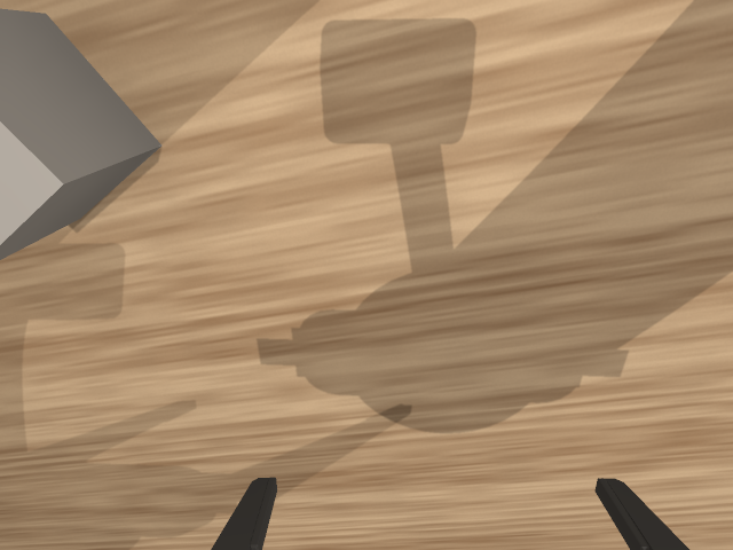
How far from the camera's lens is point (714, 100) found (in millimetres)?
120

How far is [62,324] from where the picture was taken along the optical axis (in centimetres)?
17.7

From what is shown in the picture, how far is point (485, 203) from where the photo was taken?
0.139m

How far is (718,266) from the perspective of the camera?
0.142m

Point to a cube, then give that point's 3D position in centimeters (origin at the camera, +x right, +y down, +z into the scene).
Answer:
(56, 132), at (-7.6, -3.5, 10.4)

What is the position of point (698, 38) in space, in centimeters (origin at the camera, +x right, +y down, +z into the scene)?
(8.9, -6.3, 11.3)

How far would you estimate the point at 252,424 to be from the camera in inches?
7.72

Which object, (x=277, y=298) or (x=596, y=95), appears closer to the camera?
(x=596, y=95)

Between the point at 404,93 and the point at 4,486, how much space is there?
29.4cm

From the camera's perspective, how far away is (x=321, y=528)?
230 mm

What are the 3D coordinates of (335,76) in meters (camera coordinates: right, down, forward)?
(-0.009, -0.058, 0.124)

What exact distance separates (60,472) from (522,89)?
281 millimetres

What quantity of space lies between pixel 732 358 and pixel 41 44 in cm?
24.8

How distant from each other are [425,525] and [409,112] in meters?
0.203

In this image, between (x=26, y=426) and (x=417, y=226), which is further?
(x=26, y=426)

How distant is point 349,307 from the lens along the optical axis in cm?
16.2

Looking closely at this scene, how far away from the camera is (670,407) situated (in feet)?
0.564

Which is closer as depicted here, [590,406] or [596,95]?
[596,95]
